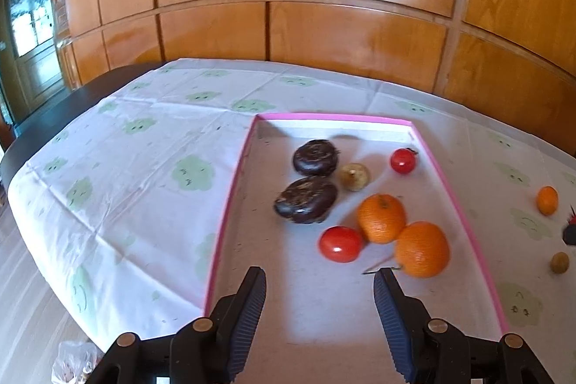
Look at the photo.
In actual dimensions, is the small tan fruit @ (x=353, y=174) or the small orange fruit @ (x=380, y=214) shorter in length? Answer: The small tan fruit.
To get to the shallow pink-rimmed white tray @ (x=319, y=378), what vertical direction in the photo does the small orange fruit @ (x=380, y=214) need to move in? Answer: Down.
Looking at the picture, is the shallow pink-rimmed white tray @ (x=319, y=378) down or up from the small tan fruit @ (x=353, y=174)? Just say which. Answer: Down.
